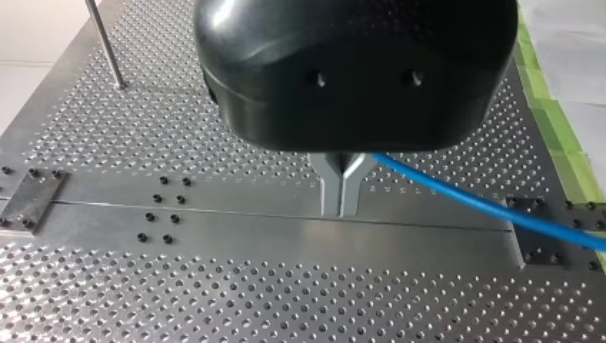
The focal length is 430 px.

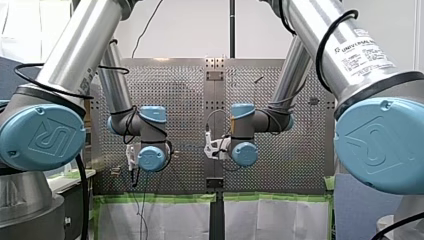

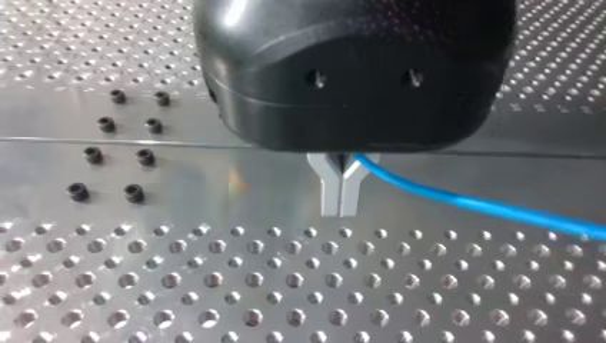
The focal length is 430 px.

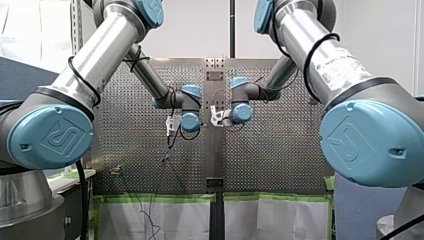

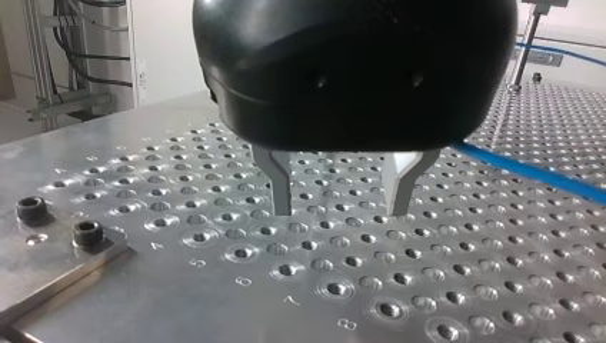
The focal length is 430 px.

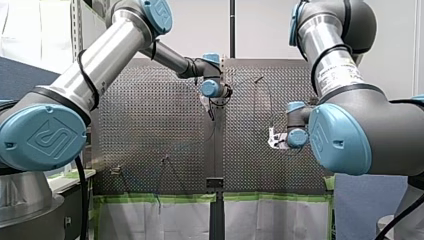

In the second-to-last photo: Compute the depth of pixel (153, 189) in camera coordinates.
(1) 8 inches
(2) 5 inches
(1) 8 inches

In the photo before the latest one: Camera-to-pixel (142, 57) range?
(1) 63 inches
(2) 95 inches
(1) 63 inches

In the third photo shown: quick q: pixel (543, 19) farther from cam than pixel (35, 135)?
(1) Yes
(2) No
(1) Yes

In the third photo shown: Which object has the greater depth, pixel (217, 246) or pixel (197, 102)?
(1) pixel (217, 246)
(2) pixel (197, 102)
(2) pixel (197, 102)

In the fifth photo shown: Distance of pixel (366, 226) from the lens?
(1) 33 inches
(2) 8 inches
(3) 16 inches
(2) 8 inches

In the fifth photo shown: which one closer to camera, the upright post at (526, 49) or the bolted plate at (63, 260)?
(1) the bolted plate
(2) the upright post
(1) the bolted plate

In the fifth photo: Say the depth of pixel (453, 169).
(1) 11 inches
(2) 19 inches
(1) 11 inches

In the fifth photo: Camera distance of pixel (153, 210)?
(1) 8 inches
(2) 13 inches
(1) 8 inches

